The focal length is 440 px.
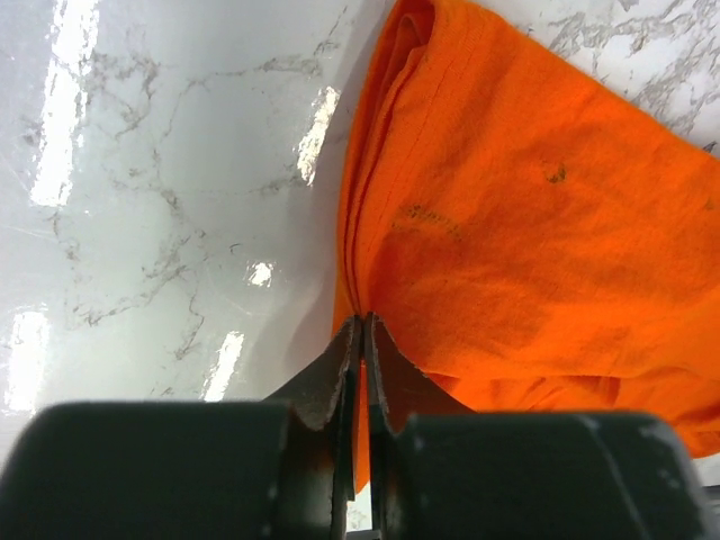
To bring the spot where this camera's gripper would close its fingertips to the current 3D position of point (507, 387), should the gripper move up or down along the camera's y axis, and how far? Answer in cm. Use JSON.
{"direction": "down", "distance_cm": 4.1}

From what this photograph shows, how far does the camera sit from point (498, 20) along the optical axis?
0.122 meters

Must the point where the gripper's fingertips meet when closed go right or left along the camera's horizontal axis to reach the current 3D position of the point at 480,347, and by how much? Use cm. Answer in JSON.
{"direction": "right", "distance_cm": 4.3}

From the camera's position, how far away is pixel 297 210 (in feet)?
0.466

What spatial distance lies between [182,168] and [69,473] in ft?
0.348

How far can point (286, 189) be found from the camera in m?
0.137

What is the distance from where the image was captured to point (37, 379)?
14.5 cm

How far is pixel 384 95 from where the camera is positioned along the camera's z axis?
126 mm

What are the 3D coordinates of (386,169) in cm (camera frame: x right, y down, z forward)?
(0.6, -3.2, 13.7)

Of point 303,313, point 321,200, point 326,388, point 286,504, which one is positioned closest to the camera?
point 286,504

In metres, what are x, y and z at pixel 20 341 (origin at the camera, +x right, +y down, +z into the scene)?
(-0.107, 0.022, 0.135)

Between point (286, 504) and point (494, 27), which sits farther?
point (494, 27)

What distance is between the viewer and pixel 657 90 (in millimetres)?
164

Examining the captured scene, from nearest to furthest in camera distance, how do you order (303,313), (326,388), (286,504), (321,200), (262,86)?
1. (286,504)
2. (326,388)
3. (262,86)
4. (321,200)
5. (303,313)

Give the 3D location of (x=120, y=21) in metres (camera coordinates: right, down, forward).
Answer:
(-0.056, -0.057, 0.100)

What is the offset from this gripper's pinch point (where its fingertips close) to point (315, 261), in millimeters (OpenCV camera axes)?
(-16, -22, 6)

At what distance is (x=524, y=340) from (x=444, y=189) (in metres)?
0.065

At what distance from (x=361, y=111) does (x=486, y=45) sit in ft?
0.131

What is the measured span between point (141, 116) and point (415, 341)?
0.108 meters

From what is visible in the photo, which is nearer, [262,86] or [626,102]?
[262,86]

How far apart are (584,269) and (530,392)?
9.6 cm

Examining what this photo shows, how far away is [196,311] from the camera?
15.1cm

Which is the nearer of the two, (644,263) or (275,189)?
(275,189)

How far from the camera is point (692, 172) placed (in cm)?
16.9

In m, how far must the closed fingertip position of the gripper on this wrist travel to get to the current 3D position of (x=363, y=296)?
0.012

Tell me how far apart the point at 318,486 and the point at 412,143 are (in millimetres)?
108

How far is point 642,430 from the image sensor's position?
33 mm
